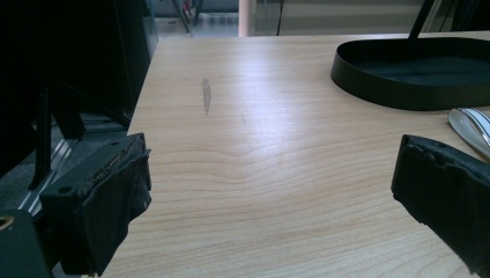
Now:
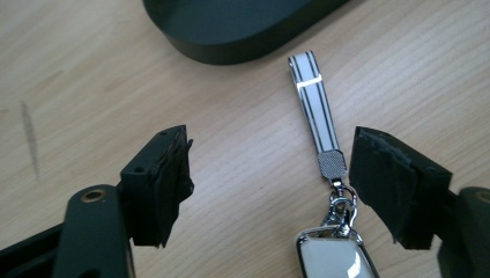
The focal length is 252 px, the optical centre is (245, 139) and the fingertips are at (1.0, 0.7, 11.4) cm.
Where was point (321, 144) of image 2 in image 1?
out of view
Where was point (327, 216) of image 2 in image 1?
out of view
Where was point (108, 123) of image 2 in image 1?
[282, 105]
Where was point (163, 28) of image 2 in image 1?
[345, 69]
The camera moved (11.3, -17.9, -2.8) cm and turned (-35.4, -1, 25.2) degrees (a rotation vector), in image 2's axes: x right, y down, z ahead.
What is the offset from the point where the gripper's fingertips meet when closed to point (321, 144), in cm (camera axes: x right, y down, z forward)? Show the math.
In image 1: out of view, so can't triangulate
Depth by eye ≈ 16.3 cm
Right of the camera = (x - centre x) * depth / focal length = (321 - 245) * 16.3 / 252 = 4.9 cm
Down from the camera = (y - centre y) * depth / focal length = (144 - 139) * 16.3 / 252 = 0.3 cm
From the fingertips = (right, down, depth) - fingertips = (4.9, 0.3, 16.3) - (1.0, 0.7, 11.4) = (3.9, -0.4, 4.9) cm
Is that point where the fingertips would close? no
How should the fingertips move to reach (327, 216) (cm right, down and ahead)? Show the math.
In image 1: out of view, so can't triangulate
Depth by eye ≈ 15.8 cm
Right of the camera = (x - centre x) * depth / focal length = (327 - 245) * 15.8 / 252 = 5.1 cm
Down from the camera = (y - centre y) * depth / focal length = (216 - 139) * 15.8 / 252 = 4.8 cm
From the fingertips = (right, down, depth) - fingertips = (5.1, 4.8, 15.8) - (1.0, 0.7, 11.4) = (4.1, 4.1, 4.4) cm
Is that point where the fingertips would close? no
